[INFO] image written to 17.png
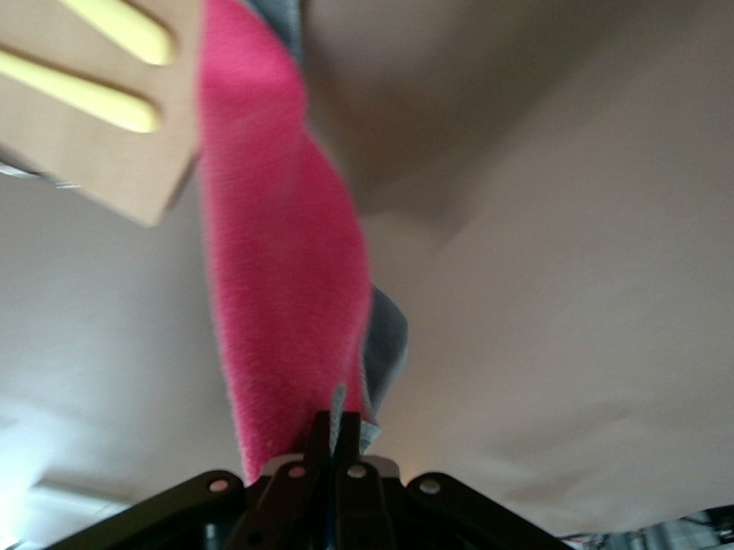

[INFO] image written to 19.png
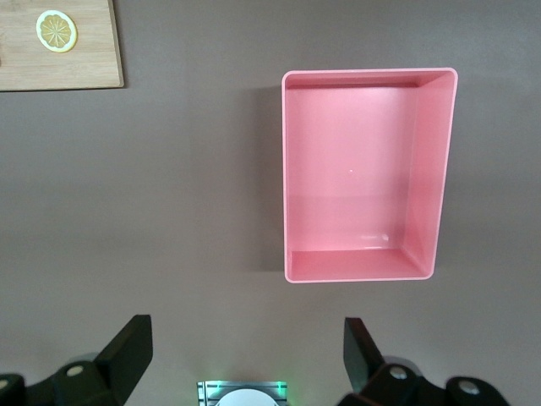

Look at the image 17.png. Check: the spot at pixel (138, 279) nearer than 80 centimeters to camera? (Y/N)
Y
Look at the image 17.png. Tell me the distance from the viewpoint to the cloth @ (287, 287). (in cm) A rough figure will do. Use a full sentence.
The camera is separated from the cloth @ (287, 287) by 18 centimeters.
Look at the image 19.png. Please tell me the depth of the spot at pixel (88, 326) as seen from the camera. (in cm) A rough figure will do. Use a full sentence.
The distance from the camera to the spot at pixel (88, 326) is 67 centimeters.
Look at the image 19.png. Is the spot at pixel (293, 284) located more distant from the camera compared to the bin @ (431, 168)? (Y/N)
Y
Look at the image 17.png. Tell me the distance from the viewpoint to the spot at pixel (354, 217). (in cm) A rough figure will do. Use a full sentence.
The z-distance from the camera to the spot at pixel (354, 217) is 21 centimeters.
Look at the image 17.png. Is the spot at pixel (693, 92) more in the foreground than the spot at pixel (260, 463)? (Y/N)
N
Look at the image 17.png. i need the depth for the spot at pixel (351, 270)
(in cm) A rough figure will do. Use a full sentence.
The spot at pixel (351, 270) lies at roughly 19 centimeters from the camera.
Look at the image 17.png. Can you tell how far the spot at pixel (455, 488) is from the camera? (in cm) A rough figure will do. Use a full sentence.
Looking through the camera, the spot at pixel (455, 488) is about 11 centimeters away.
